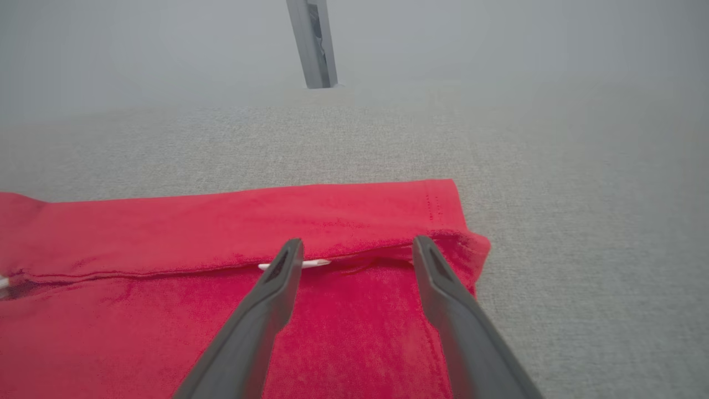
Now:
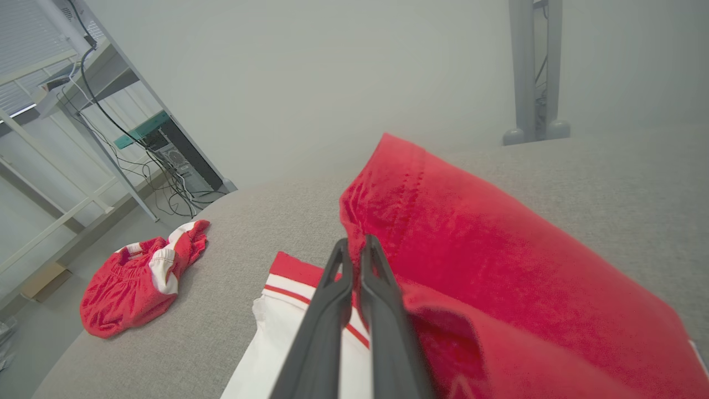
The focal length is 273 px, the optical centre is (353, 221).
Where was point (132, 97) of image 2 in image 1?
out of view
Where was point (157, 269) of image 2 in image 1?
out of view
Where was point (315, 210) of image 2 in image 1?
[50, 149]
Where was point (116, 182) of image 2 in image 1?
out of view
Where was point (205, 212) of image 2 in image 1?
out of view
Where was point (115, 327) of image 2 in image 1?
out of view
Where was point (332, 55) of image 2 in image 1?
out of view
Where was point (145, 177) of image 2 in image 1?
out of view
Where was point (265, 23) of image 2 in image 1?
out of view
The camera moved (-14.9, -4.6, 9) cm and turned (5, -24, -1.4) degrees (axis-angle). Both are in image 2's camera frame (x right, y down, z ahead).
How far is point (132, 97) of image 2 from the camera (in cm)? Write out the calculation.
Same point in image 1: out of view, so can't triangulate
Depth ≈ 218.7 cm
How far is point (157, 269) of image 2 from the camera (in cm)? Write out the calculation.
Same point in image 1: out of view, so can't triangulate
Depth ≈ 29.2 cm
